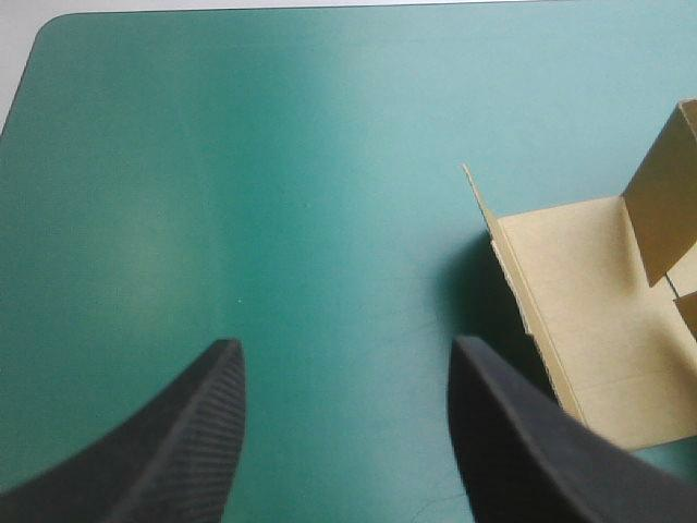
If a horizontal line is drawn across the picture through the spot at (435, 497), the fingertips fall above it.
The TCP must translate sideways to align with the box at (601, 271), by 0.18 metres right.
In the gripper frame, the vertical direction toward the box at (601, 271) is down.
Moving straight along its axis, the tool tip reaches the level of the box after 0.25 metres.
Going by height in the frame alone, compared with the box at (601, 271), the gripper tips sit lower.
